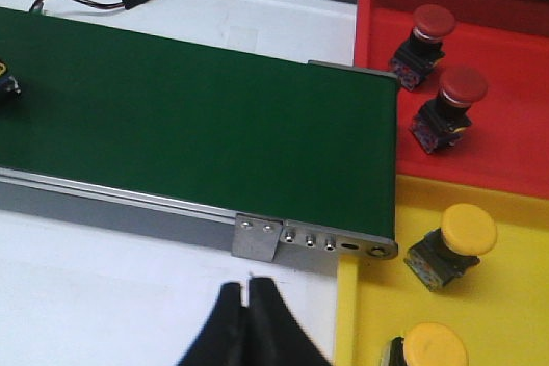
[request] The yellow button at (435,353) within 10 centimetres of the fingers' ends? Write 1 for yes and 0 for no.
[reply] 0
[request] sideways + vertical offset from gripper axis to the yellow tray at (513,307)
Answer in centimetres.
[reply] 20.5 centimetres to the right, 16.2 centimetres down
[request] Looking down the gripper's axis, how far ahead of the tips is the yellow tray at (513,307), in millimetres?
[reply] about 245 millimetres
